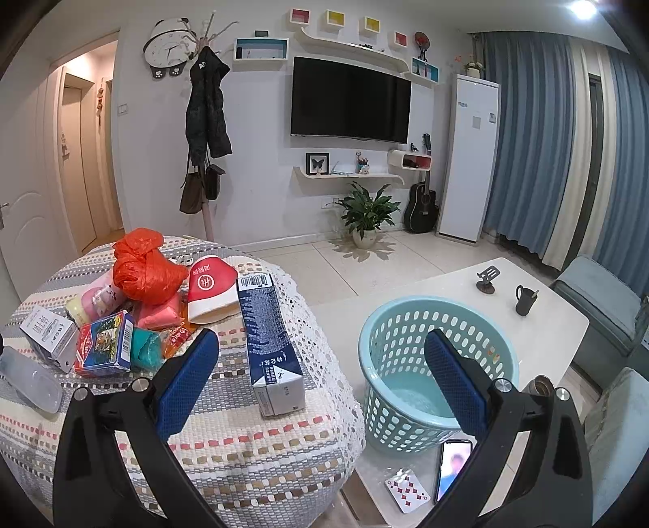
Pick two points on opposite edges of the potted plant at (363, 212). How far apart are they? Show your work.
Actual size ≈ 44.0 cm
Edges: (345, 225), (390, 195)
Size in pixels = √((390 - 345)² + (225 - 195)²) = 54 px
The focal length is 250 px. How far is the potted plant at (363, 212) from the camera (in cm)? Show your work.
Depth = focal length × actual size / size in pixels = 250 × 44.0 / 54 = 203.7 cm
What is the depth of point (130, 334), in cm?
18.4
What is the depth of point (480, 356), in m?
0.383
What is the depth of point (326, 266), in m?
1.852
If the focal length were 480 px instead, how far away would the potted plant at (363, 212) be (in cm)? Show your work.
Depth = focal length × actual size / size in pixels = 480 × 44.0 / 54 = 391.1 cm
